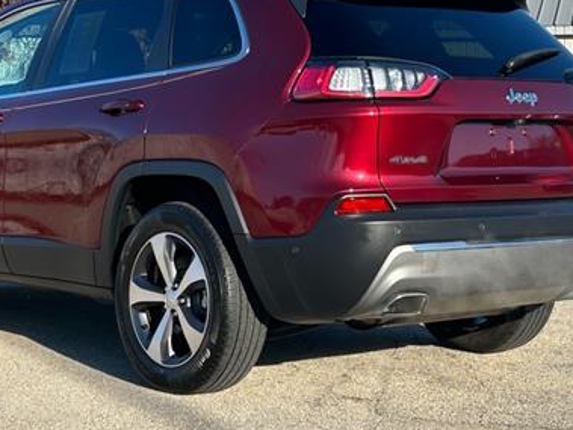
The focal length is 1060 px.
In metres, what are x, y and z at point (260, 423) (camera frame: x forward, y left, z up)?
(4.56, 0.11, -0.89)

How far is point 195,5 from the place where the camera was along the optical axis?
4.98 m

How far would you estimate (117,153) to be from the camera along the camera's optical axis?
4.98 m

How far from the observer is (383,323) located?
182 inches

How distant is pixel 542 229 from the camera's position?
4.59m

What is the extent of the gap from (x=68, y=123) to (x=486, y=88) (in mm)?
2061

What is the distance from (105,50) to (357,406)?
2.16 m

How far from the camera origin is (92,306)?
722 centimetres

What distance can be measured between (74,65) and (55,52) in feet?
0.71

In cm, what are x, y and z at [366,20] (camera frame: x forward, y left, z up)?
(454, -34, 83)

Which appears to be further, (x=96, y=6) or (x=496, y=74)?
(x=96, y=6)

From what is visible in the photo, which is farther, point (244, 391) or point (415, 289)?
point (244, 391)

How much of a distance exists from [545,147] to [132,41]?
6.68 ft

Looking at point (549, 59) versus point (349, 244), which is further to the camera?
point (549, 59)

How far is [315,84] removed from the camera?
427 cm

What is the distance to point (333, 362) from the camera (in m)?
5.58

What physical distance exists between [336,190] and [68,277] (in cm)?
183

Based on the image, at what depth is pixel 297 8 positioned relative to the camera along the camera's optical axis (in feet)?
14.8

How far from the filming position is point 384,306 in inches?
169

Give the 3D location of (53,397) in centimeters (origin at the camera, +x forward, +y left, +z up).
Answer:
(500, 110, -86)

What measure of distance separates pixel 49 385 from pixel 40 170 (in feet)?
3.58
